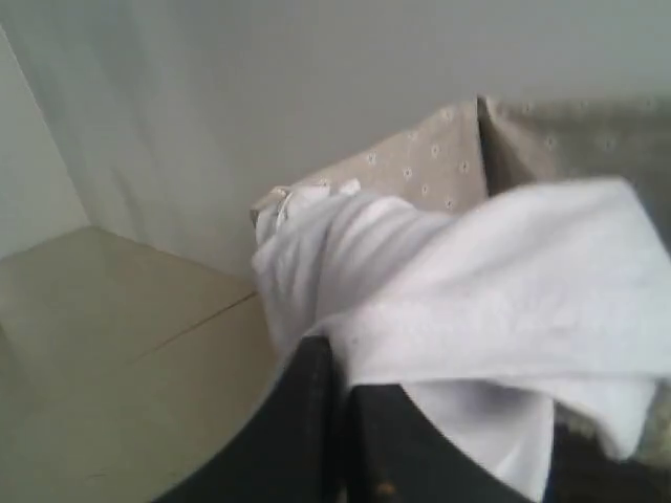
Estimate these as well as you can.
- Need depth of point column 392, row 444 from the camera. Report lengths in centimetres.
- About 7.4 centimetres.
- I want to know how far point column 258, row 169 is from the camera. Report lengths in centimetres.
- About 96.8 centimetres.
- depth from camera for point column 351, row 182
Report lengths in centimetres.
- About 42.6 centimetres.
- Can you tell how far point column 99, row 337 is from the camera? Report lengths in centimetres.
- About 110.4 centimetres.
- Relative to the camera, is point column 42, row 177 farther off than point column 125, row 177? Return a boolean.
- True
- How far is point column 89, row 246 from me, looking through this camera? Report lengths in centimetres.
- About 179.7 centimetres.
